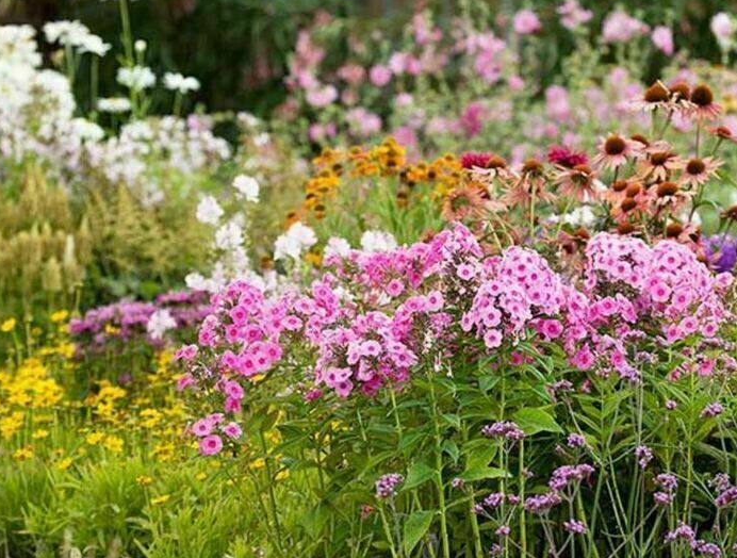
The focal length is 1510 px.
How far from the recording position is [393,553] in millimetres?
3281

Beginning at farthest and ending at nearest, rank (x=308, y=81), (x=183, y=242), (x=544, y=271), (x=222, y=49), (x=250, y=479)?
(x=222, y=49) > (x=308, y=81) > (x=183, y=242) > (x=250, y=479) > (x=544, y=271)

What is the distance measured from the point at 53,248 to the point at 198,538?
9.53 feet

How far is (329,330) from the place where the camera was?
3.48 meters

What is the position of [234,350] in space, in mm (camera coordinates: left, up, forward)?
(331, -178, 3728)

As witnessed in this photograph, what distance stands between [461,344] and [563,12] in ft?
22.2

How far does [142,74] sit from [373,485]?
5.25 meters

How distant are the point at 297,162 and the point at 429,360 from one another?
17.9ft

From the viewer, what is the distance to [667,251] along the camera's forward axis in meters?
3.59

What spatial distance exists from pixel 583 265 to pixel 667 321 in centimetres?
55

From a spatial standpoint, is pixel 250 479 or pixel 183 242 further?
pixel 183 242

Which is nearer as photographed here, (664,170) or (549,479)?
(549,479)

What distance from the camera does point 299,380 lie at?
3642mm

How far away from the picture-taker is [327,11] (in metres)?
13.2

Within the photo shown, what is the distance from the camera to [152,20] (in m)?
13.3

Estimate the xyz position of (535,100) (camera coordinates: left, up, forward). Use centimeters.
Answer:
(-132, 141, 1190)

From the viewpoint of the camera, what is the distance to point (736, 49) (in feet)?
38.8

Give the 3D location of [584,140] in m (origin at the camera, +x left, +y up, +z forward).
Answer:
(-1.30, 0.84, 9.07)

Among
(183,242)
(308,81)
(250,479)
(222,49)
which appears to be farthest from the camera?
(222,49)

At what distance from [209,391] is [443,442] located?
60 cm

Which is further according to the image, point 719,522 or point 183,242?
point 183,242

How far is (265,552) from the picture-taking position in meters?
3.73

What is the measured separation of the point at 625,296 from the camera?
11.9ft
